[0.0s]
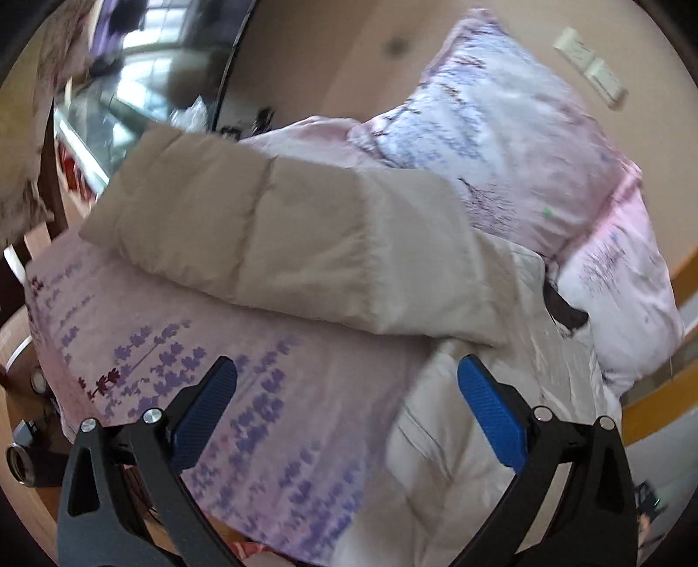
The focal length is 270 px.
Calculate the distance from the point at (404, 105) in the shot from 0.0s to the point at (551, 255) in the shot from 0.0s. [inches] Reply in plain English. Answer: The direct distance between the point at (404, 105) in the shot from 0.0s and the point at (551, 255) in the shot from 0.0s works out to 15.9 in.
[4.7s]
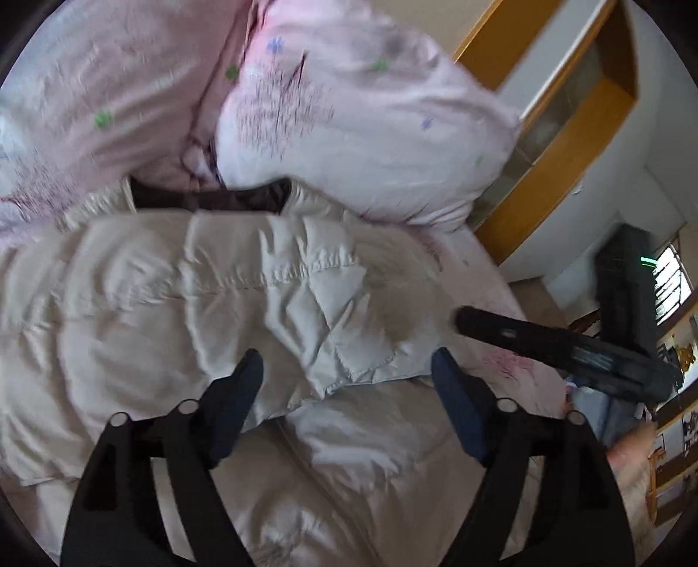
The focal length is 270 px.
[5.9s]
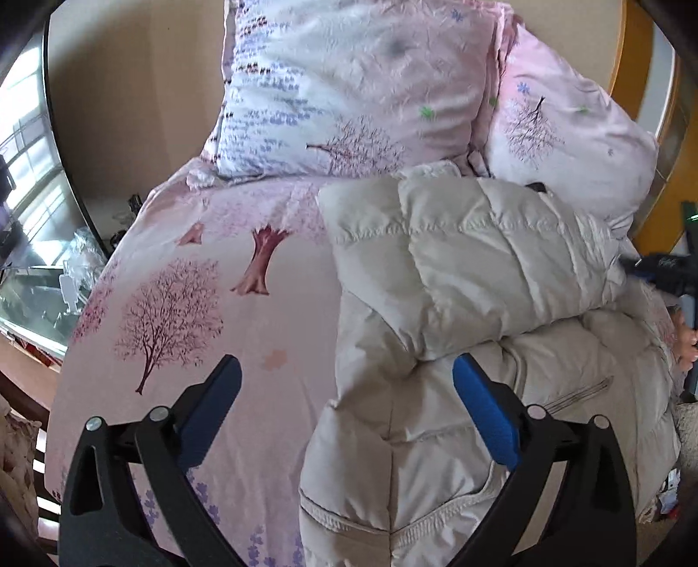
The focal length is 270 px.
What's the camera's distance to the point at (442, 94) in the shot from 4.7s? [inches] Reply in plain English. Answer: The camera sees the point at (442, 94) in the shot from 4.7s at a depth of 10.9 in.
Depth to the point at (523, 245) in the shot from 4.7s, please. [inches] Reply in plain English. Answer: The distance between the lens and the point at (523, 245) in the shot from 4.7s is 57.3 in.
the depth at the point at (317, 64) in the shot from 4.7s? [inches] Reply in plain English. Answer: The point at (317, 64) in the shot from 4.7s appears at a camera distance of 9.1 in.
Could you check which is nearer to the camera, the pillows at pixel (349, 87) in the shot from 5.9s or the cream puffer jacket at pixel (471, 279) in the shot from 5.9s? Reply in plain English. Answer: Of the pillows at pixel (349, 87) in the shot from 5.9s and the cream puffer jacket at pixel (471, 279) in the shot from 5.9s, the one in front from the camera's view is the cream puffer jacket.
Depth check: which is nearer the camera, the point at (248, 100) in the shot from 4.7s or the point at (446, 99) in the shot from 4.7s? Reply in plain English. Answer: Of the point at (248, 100) in the shot from 4.7s and the point at (446, 99) in the shot from 4.7s, the camera is closer to the point at (248, 100) in the shot from 4.7s.
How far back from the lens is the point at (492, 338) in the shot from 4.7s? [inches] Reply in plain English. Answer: The camera sees the point at (492, 338) in the shot from 4.7s at a depth of 5.7 in.
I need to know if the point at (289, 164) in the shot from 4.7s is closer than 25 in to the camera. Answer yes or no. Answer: yes
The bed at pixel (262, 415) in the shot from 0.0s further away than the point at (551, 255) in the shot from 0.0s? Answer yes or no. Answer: no
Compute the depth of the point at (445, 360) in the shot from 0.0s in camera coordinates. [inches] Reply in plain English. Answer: The distance from the camera to the point at (445, 360) in the shot from 0.0s is 6.6 in.
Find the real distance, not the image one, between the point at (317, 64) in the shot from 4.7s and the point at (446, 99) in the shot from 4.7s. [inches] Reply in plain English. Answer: The straight-line distance between the point at (317, 64) in the shot from 4.7s and the point at (446, 99) in the shot from 4.7s is 7.0 in.
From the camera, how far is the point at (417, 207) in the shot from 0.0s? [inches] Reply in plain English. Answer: The point at (417, 207) in the shot from 0.0s sits 9.0 in from the camera.
